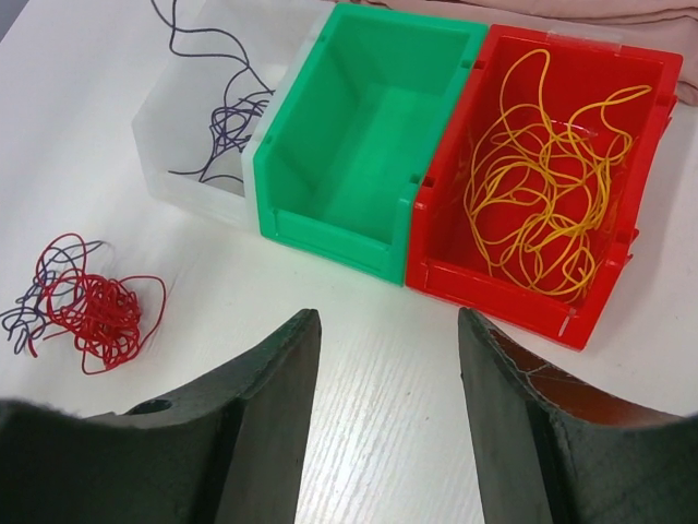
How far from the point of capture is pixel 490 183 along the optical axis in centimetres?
32.6

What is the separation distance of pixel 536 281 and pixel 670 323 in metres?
0.088

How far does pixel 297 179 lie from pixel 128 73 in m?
0.291

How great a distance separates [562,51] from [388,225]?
168 mm

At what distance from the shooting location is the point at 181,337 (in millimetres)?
396

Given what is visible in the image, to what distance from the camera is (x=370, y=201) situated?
0.379 meters

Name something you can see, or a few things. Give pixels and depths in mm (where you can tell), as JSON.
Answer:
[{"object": "dark strand", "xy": [19, 319]}, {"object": "red plastic bin", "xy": [586, 60], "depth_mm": 283}, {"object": "dark purple-blue cord", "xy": [231, 115]}, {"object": "thin red cord", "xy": [95, 310]}, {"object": "clear bin", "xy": [166, 142]}]

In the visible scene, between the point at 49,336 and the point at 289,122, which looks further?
the point at 49,336

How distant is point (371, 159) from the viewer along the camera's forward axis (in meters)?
0.392

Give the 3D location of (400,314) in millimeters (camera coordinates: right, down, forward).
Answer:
(39, 39, 343)

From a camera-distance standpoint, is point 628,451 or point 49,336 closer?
point 628,451

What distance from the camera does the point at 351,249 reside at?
329 mm

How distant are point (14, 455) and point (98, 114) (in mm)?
564

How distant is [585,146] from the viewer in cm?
29.9

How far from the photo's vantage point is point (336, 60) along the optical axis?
0.360 metres

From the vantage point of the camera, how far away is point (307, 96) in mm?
344

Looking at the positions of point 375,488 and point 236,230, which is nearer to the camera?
point 375,488

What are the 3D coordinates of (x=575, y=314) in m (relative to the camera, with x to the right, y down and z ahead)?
(0.132, 0.031, 0.263)
